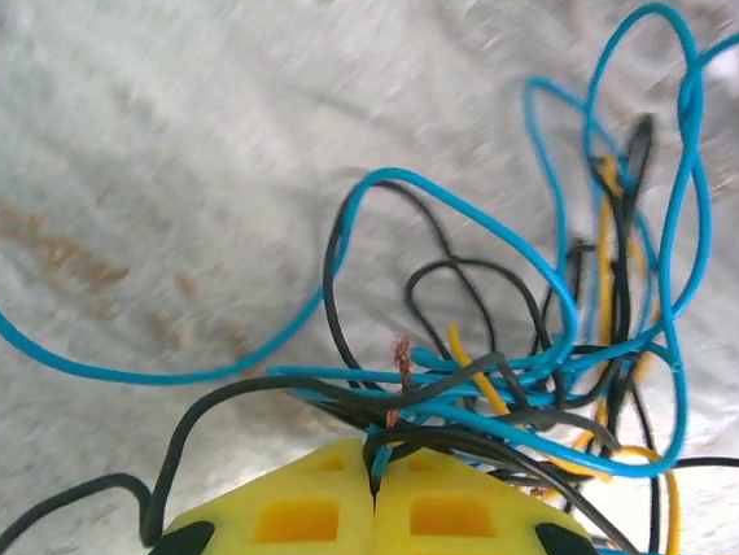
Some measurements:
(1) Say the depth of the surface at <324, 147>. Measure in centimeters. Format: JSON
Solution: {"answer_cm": 10}
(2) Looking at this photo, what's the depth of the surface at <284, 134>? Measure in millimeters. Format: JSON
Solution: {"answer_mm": 100}
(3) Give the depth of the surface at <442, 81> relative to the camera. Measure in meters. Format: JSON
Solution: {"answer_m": 0.11}
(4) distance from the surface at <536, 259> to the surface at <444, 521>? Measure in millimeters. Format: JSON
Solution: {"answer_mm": 71}
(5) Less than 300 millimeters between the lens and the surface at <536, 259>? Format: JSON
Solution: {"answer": true}
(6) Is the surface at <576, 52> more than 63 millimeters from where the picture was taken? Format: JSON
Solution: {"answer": true}
